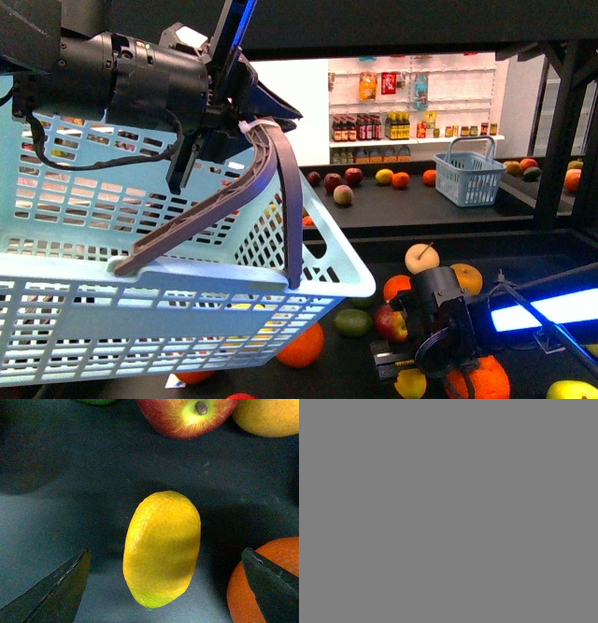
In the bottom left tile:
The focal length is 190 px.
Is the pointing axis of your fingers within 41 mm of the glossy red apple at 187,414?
no

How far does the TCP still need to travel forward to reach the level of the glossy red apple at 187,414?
The glossy red apple at 187,414: 0.07 m.

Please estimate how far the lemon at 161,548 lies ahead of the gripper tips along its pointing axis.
That'd be 0.01 m.

